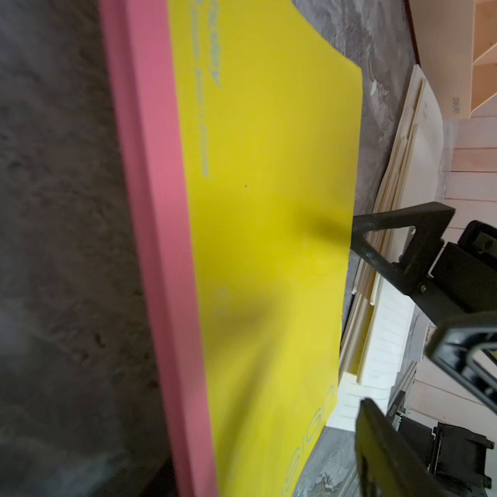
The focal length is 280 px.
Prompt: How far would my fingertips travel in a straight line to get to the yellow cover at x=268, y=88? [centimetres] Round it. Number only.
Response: 10

